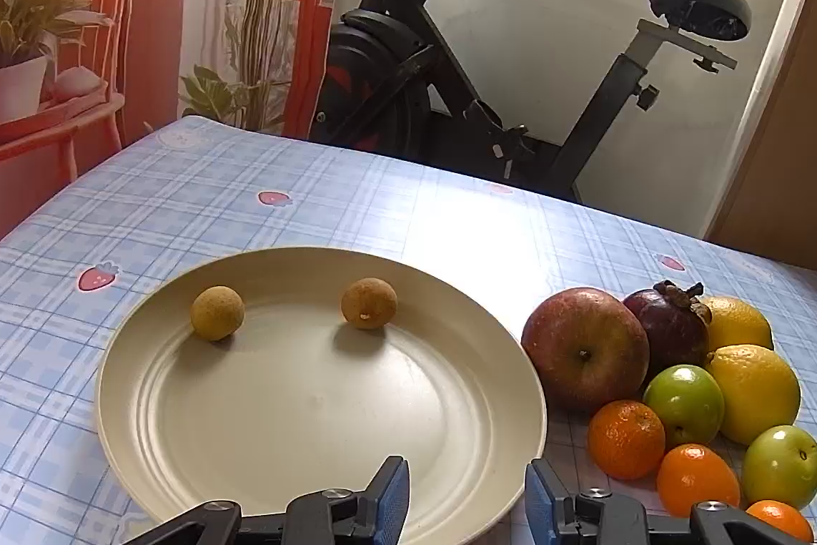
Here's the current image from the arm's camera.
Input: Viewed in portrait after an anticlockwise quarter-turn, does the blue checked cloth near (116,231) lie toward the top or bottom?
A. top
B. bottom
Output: B.
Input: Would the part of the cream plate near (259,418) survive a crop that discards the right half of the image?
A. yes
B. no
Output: A.
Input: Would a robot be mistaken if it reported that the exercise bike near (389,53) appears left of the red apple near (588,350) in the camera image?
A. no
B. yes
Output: A.
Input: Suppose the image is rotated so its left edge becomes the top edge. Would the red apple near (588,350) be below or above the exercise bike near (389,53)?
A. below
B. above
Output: A.
